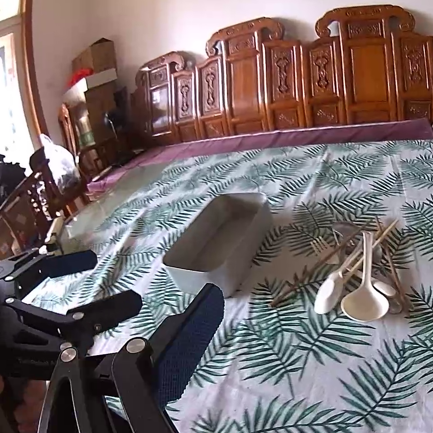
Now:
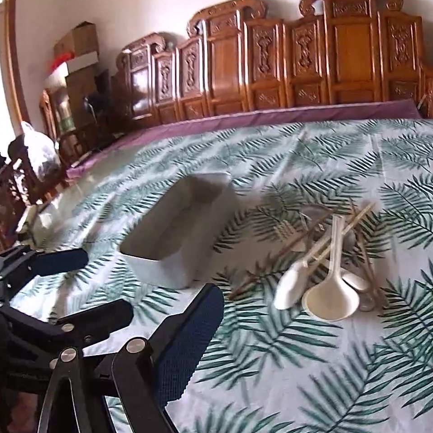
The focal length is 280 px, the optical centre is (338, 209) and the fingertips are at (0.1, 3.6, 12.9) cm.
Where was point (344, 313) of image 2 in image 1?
[376, 316]
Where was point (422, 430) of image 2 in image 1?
out of view
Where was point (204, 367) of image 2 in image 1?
[252, 365]
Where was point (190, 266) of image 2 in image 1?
[234, 278]
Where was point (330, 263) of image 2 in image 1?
[363, 273]
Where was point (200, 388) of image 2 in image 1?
[248, 384]
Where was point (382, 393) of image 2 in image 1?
[411, 382]
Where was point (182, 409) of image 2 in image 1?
[231, 403]
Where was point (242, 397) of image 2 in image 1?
[288, 390]
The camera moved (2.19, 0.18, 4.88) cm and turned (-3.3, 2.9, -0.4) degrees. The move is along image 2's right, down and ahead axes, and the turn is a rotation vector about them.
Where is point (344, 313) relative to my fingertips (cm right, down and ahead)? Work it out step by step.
In image 1: (376, 316)
Lens distortion: too large to triangulate
Depth by eye: about 26.5 cm
Right of the camera: about 0.7 cm
Down from the camera: about 10.4 cm
Offset = (right, down, depth) - fingertips = (0.7, 10.4, 26.5) - (0.1, 3.6, 12.9) = (0.6, 6.8, 13.6) cm
Between the fingers? no
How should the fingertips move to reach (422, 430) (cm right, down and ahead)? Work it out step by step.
In image 1: out of view, so can't triangulate
Depth by eye: about 16.9 cm
Right of the camera: about 7.0 cm
Down from the camera: about 18.3 cm
Offset = (right, down, depth) - fingertips = (7.0, 18.3, 16.9) - (0.1, 3.6, 12.9) = (6.9, 14.7, 4.0) cm
Between the fingers? no
